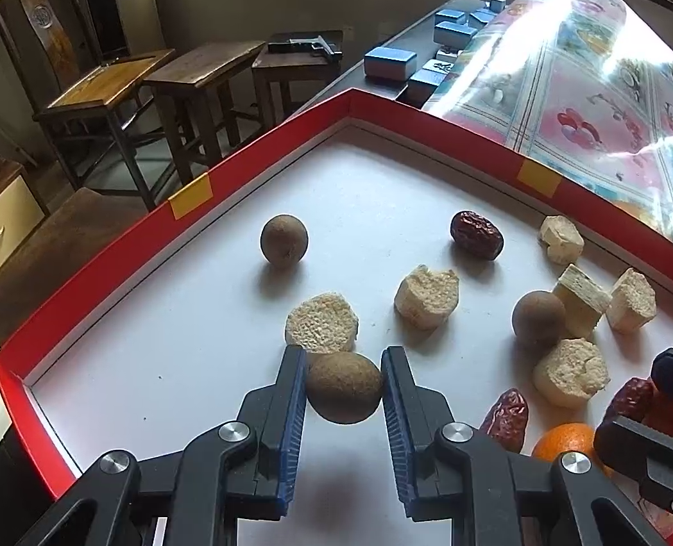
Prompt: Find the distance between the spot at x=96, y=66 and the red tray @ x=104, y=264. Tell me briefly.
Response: Close to 1614 mm.

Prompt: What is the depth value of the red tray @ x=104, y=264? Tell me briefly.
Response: 153 mm or so.

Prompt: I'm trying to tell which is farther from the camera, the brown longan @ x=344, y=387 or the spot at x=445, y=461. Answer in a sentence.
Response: The more distant is the brown longan @ x=344, y=387.

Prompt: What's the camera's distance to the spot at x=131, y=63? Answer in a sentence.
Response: The spot at x=131, y=63 sits about 1162 mm away.

